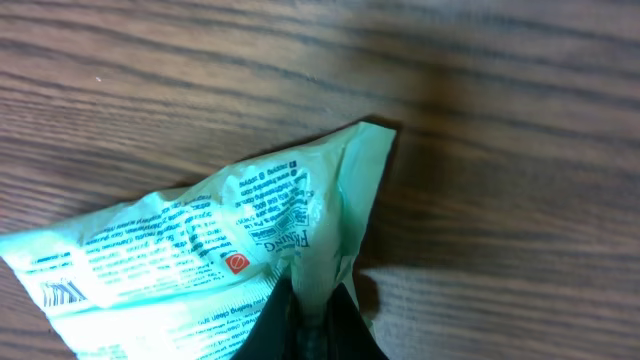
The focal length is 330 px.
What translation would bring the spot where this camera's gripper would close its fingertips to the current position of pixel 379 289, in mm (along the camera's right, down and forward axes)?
(20, 1, 10)

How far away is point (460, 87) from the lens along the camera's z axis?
3.20 inches

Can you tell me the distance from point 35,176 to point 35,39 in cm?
5.1

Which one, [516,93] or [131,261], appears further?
[131,261]

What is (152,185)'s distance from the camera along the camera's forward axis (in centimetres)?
11.2

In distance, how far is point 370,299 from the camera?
10.7 cm

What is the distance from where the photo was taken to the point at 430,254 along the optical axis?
9.7 cm

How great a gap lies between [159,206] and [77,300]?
2.04 inches

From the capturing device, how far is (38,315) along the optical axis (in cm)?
15.0

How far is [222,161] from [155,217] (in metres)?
0.03

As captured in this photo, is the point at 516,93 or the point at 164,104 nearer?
the point at 516,93

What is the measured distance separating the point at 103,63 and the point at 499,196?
0.408 ft

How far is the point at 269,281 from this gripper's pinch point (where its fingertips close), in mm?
18

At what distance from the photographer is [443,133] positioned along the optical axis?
0.281ft

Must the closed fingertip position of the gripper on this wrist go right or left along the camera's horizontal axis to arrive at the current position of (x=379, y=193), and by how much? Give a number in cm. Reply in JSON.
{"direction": "right", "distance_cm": 1.8}

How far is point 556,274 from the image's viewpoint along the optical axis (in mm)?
91

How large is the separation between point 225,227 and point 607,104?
0.10 m

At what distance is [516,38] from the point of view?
0.247 ft

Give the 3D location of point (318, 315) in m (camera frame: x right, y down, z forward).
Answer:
(0.000, 0.035, 0.082)

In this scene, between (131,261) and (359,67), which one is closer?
(359,67)

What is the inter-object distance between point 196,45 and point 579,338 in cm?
14.1

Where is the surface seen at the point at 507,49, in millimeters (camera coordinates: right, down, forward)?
(45, -31, 76)

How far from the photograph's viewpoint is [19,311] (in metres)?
0.15

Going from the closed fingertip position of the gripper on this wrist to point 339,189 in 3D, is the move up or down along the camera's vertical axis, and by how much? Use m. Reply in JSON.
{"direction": "up", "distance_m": 0.032}

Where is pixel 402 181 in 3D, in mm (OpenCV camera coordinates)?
(24, 1, 92)
